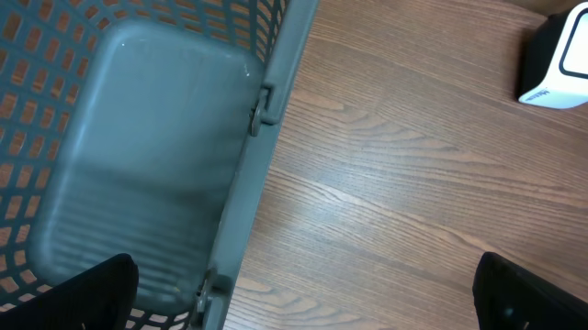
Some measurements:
Q1. Depth to the scanner seen at (559,63), please. [inches] A rough figure will do. Answer in JSON.
A1. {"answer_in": 16}

Q2. depth of the spot at pixel (317,80)
[inches] A rough figure will do. Answer in JSON.
A2. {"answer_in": 17}

Q3. What's the range from the camera to the spot at pixel (448,57)? [inches] A rough figure will do. Answer in JSON.
A3. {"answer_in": 18}

Q4. Along the viewing direction, how far away is the spot at pixel (49,135)? [inches] A rough figure will do. Answer in JSON.
A4. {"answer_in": 14}

